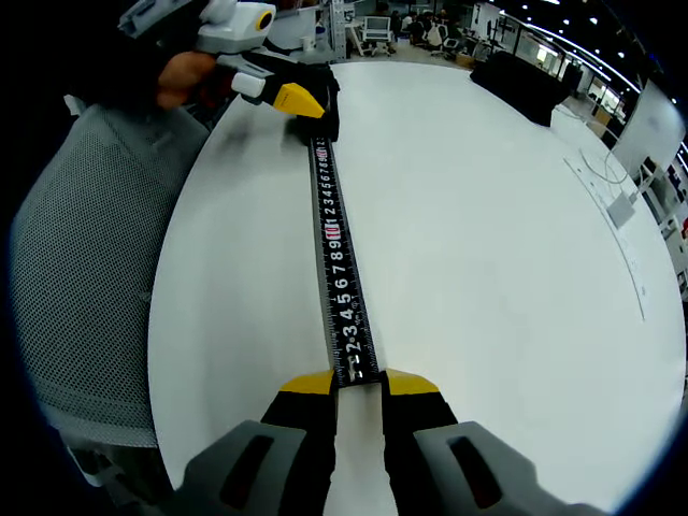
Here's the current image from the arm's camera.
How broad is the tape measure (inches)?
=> about 1.0 inches
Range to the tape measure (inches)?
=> about 5.0 inches
